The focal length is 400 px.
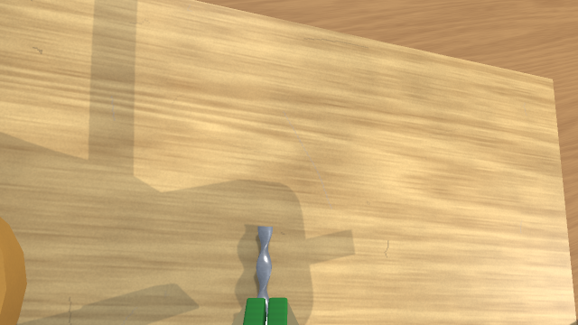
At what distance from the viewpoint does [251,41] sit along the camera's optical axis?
19.0 centimetres

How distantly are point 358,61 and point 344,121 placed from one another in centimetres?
3.4

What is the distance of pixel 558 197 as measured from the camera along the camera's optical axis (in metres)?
0.224

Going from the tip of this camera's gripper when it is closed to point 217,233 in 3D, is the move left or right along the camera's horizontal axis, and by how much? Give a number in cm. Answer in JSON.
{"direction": "left", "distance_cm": 2.2}

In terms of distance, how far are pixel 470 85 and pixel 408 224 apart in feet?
0.294

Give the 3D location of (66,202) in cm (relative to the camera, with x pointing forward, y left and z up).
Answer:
(15.4, 8.6, -1.5)

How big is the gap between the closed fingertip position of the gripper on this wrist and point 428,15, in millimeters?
179

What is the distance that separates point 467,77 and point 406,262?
11.0cm

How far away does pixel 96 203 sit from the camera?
157 millimetres

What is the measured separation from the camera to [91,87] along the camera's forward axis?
165 mm

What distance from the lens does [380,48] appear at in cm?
21.0

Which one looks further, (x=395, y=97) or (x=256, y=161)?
(x=395, y=97)

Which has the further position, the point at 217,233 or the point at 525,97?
the point at 525,97

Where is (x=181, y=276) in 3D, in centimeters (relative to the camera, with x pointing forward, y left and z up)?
(16.0, 4.3, -4.6)

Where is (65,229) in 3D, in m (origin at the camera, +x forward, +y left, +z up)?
(0.152, 0.085, -0.026)

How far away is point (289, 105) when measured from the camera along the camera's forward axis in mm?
189

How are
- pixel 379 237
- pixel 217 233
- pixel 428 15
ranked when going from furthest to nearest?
pixel 428 15 > pixel 379 237 > pixel 217 233

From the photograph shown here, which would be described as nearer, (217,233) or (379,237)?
(217,233)

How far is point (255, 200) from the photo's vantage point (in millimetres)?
175

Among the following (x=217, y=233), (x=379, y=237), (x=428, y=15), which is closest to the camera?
(x=217, y=233)

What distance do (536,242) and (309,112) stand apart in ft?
0.463

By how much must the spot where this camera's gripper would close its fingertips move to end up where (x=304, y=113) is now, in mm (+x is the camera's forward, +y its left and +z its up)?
(42, -15, 78)

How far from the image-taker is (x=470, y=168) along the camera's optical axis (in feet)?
0.692

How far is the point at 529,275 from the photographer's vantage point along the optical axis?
20.8 centimetres

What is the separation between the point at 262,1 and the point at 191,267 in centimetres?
13.0

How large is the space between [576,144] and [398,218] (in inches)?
5.15
